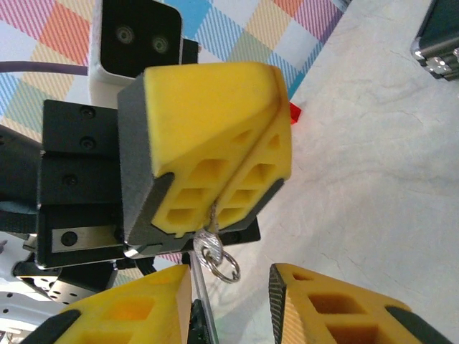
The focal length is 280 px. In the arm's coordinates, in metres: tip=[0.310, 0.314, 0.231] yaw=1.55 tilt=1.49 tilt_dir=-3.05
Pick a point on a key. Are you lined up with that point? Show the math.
Key: pixel (213, 239)
Spot straight below the gripper: below the image
Offset right in the image ≈ 0.000 m
Offset up in the image ≈ 0.013 m
Image right, in the arm's axes = (cos(yaw), sin(yaw)) = (cos(1.55), sin(1.55)) = (0.021, 1.000)
Image up, in the arm's axes = (-sin(yaw), cos(yaw)) = (-1.000, 0.021)
Move = offset right × image right + offset up × image up = 0.000 × (0.021, 1.000) + 0.013 × (-1.000, 0.021) = (-0.013, 0.000) m
New position = tip + move = (0.310, 0.314) + (-0.013, 0.000) = (0.297, 0.314) m
Distance to move = √((-0.013)² + 0.000²) = 0.013 m
Lined up (within 0.02 m)? 0.013 < 0.02, so yes
